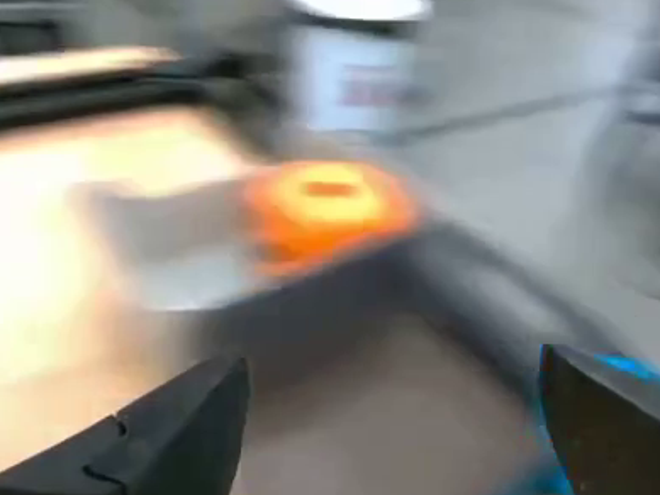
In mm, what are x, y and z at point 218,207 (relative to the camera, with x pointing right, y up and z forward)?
(-83, 29, 412)

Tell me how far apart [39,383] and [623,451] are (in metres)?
0.320

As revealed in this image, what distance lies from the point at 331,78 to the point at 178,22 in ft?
4.112

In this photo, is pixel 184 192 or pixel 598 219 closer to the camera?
pixel 184 192

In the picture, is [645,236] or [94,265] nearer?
[94,265]

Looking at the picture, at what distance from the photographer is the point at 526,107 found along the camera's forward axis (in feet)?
9.718

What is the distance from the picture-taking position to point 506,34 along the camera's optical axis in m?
3.915

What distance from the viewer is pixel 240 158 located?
53.8 centimetres

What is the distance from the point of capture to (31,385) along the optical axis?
31.2 centimetres

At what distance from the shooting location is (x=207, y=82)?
2.084ft

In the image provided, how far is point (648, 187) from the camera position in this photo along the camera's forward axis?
2400 mm

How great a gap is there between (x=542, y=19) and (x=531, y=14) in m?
0.128

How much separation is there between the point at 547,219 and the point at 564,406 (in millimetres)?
2160

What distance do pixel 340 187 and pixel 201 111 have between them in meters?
0.302

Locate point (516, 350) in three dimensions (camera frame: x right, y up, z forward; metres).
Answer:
(0.112, -0.062, 0.325)

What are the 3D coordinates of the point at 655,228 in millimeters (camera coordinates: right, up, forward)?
(1281, 76, 2136)

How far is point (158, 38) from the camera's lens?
2407 millimetres

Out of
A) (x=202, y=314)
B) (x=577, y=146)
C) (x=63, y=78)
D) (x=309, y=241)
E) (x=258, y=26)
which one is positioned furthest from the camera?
(x=258, y=26)

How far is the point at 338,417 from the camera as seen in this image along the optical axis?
0.321 meters

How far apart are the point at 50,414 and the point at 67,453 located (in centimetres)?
27.5

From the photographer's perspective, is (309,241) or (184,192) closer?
(309,241)

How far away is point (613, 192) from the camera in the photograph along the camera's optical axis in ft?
7.626

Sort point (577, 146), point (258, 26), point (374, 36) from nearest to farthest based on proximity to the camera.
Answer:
1. point (374, 36)
2. point (577, 146)
3. point (258, 26)
